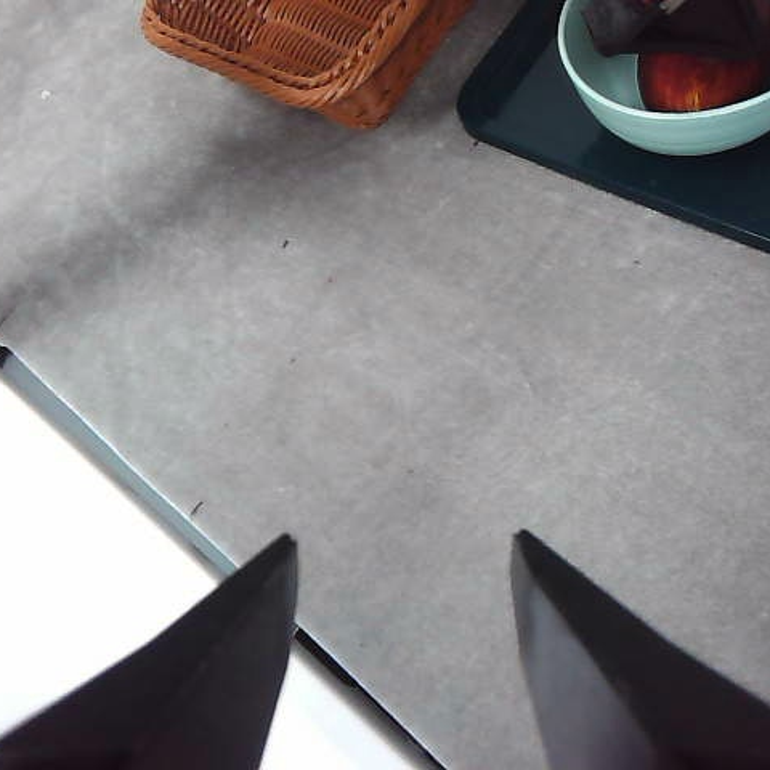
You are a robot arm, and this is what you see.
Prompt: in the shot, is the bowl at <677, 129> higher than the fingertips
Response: Yes.

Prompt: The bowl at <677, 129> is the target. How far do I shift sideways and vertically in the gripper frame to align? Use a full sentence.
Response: The sideways and vertical offset from the gripper's axis to the bowl at <677, 129> is 11.3 cm to the right and 6.1 cm up.

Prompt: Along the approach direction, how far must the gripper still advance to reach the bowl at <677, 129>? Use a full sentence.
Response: Counting only the direction the gripper points, the bowl at <677, 129> is ahead of the jaw tips by 21.3 cm.

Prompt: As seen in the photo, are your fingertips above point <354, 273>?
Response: No.

